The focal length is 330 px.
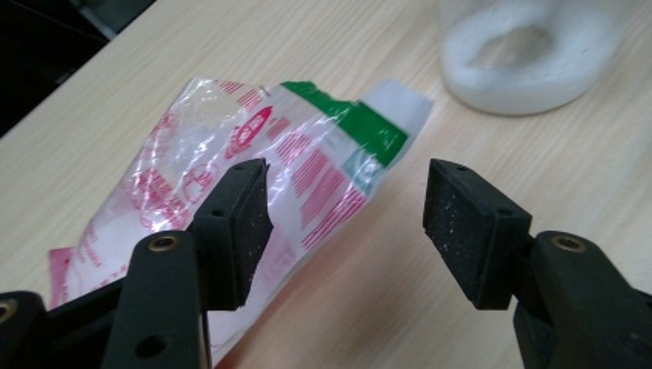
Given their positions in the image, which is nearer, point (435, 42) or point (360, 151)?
point (360, 151)

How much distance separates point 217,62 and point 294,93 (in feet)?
0.604

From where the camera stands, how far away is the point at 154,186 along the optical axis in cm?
14.7

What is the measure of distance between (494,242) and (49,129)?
43.0cm

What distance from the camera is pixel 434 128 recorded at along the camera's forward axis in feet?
0.601

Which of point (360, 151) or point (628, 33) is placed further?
point (628, 33)

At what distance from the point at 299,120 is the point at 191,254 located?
0.242 feet

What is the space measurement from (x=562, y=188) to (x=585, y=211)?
1.3cm

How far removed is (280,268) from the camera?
0.367 ft

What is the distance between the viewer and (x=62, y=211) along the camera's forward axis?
0.268m

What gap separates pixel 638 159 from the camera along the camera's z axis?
0.461 feet

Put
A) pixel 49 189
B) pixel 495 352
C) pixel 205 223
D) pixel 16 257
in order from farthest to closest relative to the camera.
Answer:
pixel 49 189
pixel 16 257
pixel 495 352
pixel 205 223

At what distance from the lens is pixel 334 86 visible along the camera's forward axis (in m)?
0.226

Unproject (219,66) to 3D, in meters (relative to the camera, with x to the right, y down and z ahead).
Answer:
(-0.092, -0.102, 0.289)

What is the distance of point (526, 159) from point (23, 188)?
1.329ft

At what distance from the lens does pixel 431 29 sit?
22.0cm

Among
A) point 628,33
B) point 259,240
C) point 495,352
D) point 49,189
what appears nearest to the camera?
point 259,240

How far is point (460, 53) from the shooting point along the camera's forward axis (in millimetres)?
188

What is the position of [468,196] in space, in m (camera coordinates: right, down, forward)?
(0.036, 0.003, 0.082)

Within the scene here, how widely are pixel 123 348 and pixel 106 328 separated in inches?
0.88

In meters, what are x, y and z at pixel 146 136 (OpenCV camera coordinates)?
(-0.147, -0.040, 0.275)

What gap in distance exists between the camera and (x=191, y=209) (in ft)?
0.470

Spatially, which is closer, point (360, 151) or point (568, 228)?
point (360, 151)
